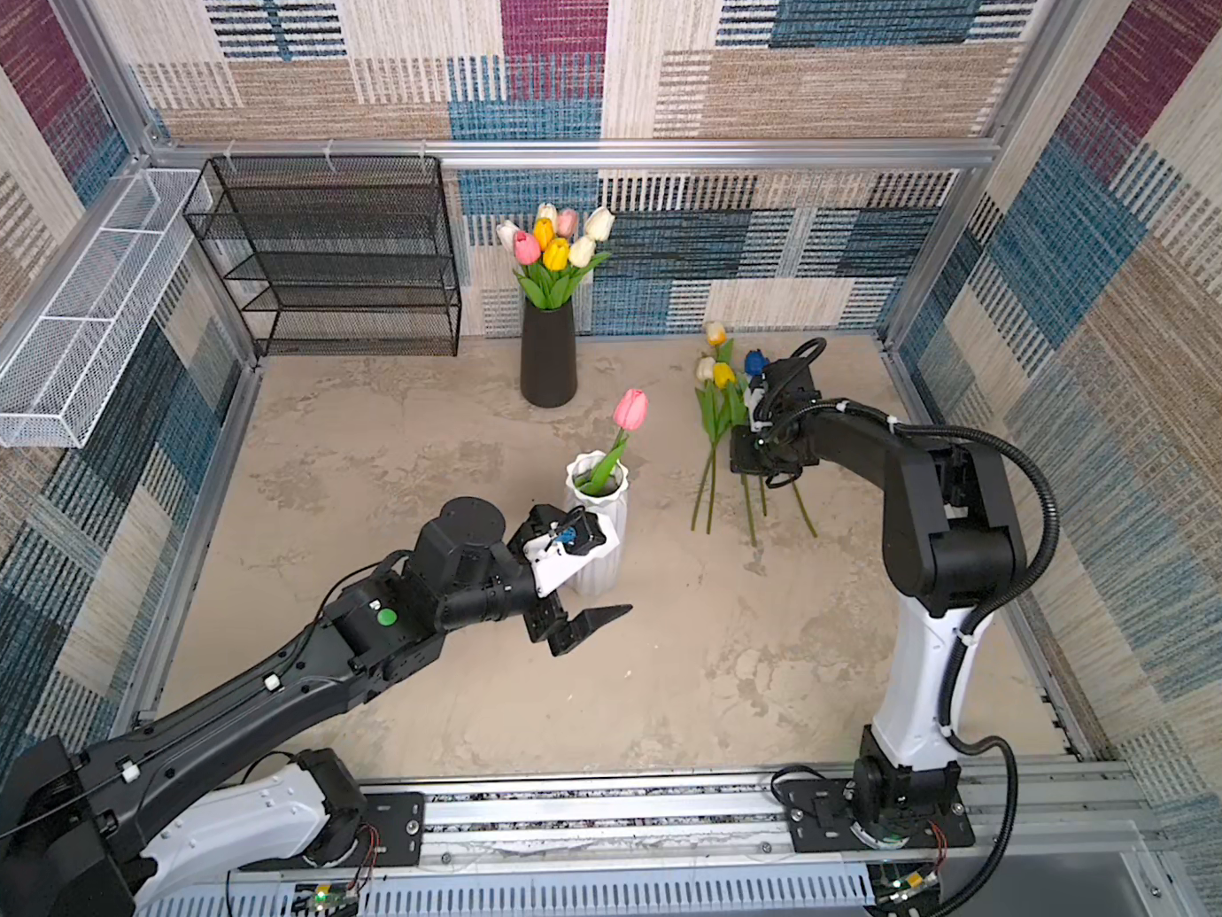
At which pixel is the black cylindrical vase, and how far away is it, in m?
(548, 365), 1.124 m
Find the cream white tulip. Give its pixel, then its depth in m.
(600, 221), 0.928 m
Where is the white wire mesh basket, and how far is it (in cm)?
(154, 226), 91.3 cm
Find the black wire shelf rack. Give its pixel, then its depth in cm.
(323, 256), 113.1 cm
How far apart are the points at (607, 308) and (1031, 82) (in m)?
0.684
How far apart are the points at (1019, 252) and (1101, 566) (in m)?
0.436
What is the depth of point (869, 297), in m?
1.236
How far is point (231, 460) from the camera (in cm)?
109.2
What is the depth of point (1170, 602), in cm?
72.7
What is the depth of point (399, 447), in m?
1.092
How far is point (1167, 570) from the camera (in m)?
0.730
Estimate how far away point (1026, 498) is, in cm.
95.3
